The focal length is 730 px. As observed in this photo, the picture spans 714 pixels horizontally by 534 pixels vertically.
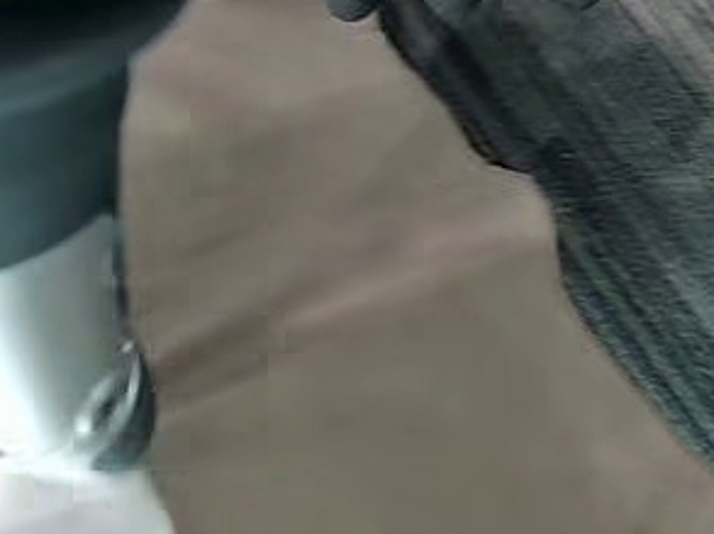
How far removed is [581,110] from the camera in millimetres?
662

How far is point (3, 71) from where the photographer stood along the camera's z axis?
69 mm

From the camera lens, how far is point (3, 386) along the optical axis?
13.2 centimetres

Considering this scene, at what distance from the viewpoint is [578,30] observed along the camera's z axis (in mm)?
643

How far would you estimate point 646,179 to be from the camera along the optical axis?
2.153ft
